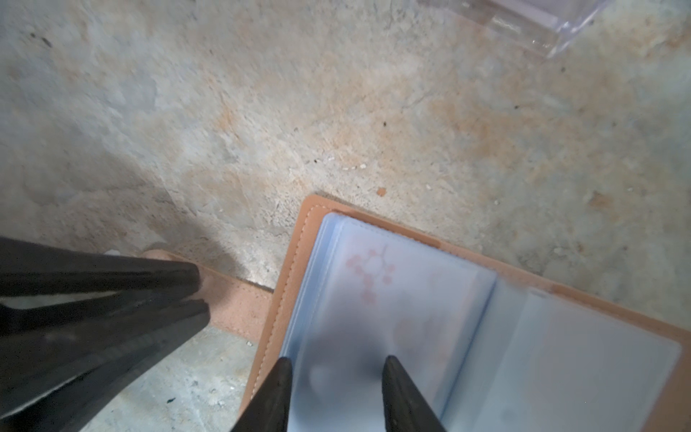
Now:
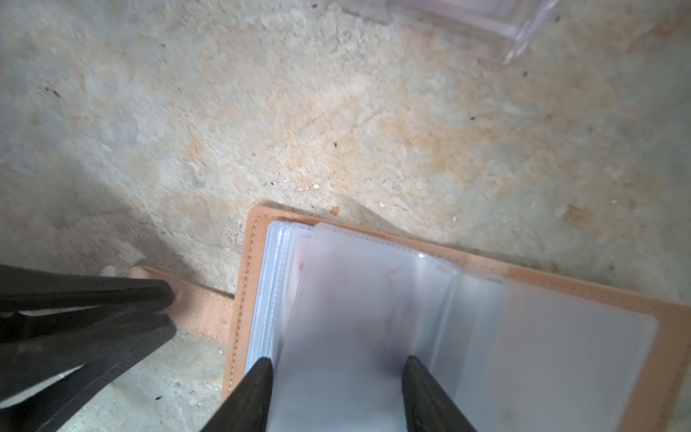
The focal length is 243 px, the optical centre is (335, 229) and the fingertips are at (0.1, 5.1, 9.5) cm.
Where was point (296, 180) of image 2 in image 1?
[342, 158]
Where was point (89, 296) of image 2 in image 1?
[112, 278]
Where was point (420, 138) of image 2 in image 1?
[468, 123]
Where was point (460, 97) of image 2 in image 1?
[506, 86]
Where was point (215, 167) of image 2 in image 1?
[251, 140]
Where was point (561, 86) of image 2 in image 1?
[592, 83]
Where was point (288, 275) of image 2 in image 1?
[334, 269]
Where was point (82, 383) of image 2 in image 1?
[106, 381]
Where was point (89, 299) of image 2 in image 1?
[111, 282]
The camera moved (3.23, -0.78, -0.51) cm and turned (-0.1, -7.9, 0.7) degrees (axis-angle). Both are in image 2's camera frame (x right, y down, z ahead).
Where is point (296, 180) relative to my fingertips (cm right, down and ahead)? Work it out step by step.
Same point in image 1: (342, 158)
Lens distortion: small
Corrected for the turn = (342, 158) rotated by (0.1, 7.9, -0.7) degrees = (375, 156)
Disparity in x = 375 - 296 = 79 px
Pixels from centre = 375 - 335 = 40 px
Depth = (focal length * move right - pixels from centre * move ahead) / disparity = (243 * 3.23 - 40 * (-0.51)) / 79 = (784.89 - (-20.4)) / 79 = 805.29 / 79 = 10.2 cm
Right of the camera: about -1.6 cm
Down from the camera: about -1.9 cm
Offset = (right, down, depth) - fingertips = (-1.6, -1.9, 10.2) - (0.1, 5.1, 9.5) = (-1.7, -7.0, 0.7) cm
Would the fingertips close on that exact spot? no
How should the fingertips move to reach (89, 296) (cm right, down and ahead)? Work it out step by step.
Same point in image 1: (112, 278)
Lens distortion: small
Corrected for the turn = (112, 278) rotated by (0.1, 7.9, -0.7) degrees = (168, 275)
Disparity in x = 168 - 89 = 79 px
Pixels from centre = 168 - 335 = -167 px
Depth = (focal length * move right - pixels from centre * move ahead) / disparity = (243 * 3.23 - (-167) * (-0.51)) / 79 = (784.89 - 85.17) / 79 = 699.72 / 79 = 8.9 cm
Right of the camera = (x - centre x) * depth / focal length = (89 - 335) * 8.9 / 243 = -9.0 cm
Down from the camera = (y - centre y) * depth / focal length = (296 - 229) * 8.9 / 243 = 2.5 cm
Offset = (right, down, depth) - fingertips = (-9.0, 2.5, 8.9) - (0.1, 5.1, 9.5) = (-9.1, -2.6, -0.6) cm
Would the fingertips close on that exact spot? no
